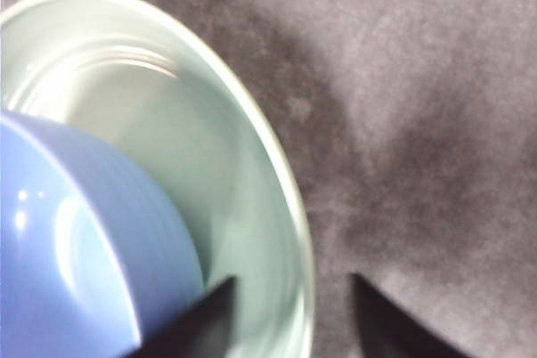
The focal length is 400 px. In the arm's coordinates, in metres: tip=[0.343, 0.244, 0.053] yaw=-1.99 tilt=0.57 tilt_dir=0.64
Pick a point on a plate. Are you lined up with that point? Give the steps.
Plate: pixel (240, 183)
Going straight down, the gripper lands at: (301, 284)
Offset right in the image: about -0.021 m
Offset up in the image: about 0.031 m
Image right, in the arm's axes = (cos(yaw), sin(yaw)) = (cos(-1.99), sin(-1.99)) = (-0.407, -0.913)
Image up, in the arm's axes = (-sin(yaw), cos(yaw)) = (0.913, -0.407)
Move = offset right * image right + offset up * image up = -0.021 * (-0.407, -0.913) + 0.031 * (0.913, -0.407) = (0.037, 0.007) m
New position = tip + move = (0.343, 0.244) + (0.037, 0.007) = (0.380, 0.251) m
Length of the move = sqrt(0.037^2 + 0.007^2) = 0.038 m
Lined up (within 0.02 m)? 0.038 >= 0.02, so no
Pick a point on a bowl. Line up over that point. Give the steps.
Bowl: pixel (70, 247)
Going straight down, the gripper lands at: (301, 284)
Offset right in the image: about -0.088 m
Offset up in the image: about 0.004 m
Image right, in the arm's axes = (cos(yaw), sin(yaw)) = (cos(-1.99), sin(-1.99)) = (-0.407, -0.913)
Image up, in the arm's axes = (-sin(yaw), cos(yaw)) = (0.913, -0.407)
Move = offset right * image right + offset up * image up = -0.088 * (-0.407, -0.913) + 0.004 * (0.913, -0.407) = (0.039, 0.079) m
New position = tip + move = (0.343, 0.244) + (0.039, 0.079) = (0.382, 0.323) m
Length of the move = sqrt(0.039^2 + 0.079^2) = 0.088 m
Lined up before moving (within 0.02 m)? 0.088 >= 0.02, so no
